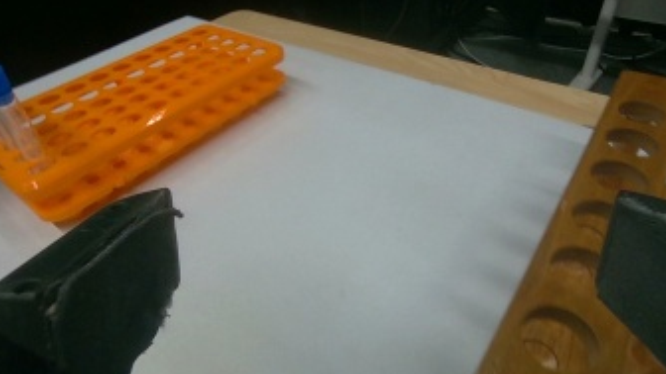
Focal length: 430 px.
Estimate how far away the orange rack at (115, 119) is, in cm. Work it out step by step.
Physical size ≈ 23.9 cm
Edges: (6, 184), (265, 42)
Size in the image = √((265 - 6)² + (184 - 42)²) = 295 px
Distance from the camera = focal length × physical size / size in the image = 430 × 23.9 / 295 = 34.8 cm
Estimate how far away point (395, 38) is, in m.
1.612
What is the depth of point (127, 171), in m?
0.321
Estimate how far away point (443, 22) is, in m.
1.778
